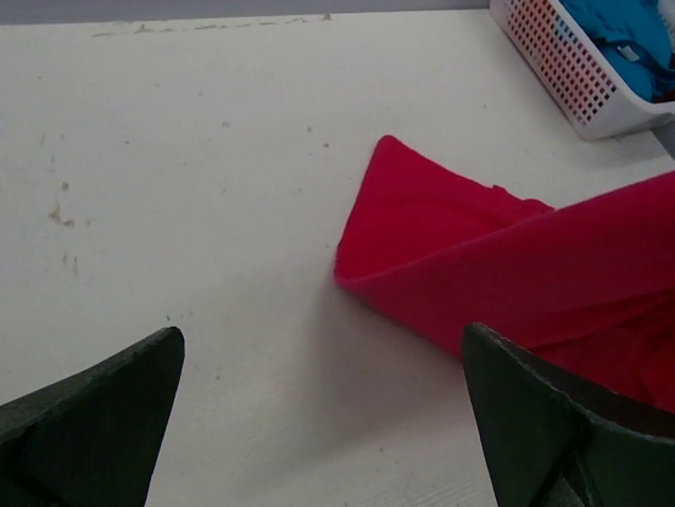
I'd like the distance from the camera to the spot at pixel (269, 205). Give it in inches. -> 18.3 inches.
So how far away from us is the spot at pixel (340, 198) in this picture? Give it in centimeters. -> 49.2 centimeters.
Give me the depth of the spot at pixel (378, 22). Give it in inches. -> 25.5 inches.
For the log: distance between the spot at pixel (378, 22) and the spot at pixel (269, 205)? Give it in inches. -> 13.7 inches.
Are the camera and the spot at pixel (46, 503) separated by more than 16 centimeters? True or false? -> False.
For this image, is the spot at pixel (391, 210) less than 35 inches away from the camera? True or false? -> True.
